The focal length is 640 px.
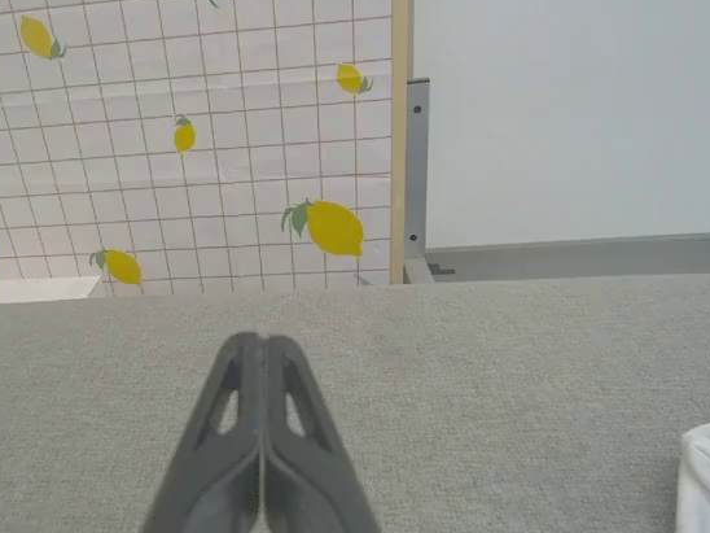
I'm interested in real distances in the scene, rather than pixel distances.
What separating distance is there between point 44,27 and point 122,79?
0.376 ft

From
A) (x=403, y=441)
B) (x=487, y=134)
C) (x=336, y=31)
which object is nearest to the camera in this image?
(x=403, y=441)

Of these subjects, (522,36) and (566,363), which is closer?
(566,363)

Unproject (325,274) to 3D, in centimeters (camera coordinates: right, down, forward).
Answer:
(-4.1, 1.2, 90.3)

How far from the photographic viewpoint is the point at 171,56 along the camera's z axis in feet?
2.57

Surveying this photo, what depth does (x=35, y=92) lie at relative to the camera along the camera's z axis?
794mm

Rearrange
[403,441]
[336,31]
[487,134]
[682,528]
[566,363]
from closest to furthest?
[682,528] < [403,441] < [566,363] < [336,31] < [487,134]

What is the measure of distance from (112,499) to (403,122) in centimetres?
66.5

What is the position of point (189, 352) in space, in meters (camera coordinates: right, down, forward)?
(-0.095, 0.050, 0.359)

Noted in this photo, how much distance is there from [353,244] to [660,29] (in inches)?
20.43

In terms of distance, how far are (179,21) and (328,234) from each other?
13.29 inches

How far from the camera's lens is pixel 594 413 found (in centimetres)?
31.5

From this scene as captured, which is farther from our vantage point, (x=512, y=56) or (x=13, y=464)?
(x=512, y=56)

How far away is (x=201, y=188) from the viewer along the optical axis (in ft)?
2.83

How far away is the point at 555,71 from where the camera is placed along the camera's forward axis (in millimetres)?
992

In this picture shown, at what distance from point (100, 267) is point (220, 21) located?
394 millimetres

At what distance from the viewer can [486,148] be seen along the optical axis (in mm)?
1035

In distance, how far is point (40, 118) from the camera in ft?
2.65

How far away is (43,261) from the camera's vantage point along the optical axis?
0.90 metres

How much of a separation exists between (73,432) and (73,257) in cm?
67.5

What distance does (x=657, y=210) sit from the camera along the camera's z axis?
1.09 metres

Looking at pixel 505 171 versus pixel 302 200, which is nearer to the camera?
pixel 302 200

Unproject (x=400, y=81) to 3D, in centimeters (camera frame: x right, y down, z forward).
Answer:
(5.4, -22.6, 81.5)
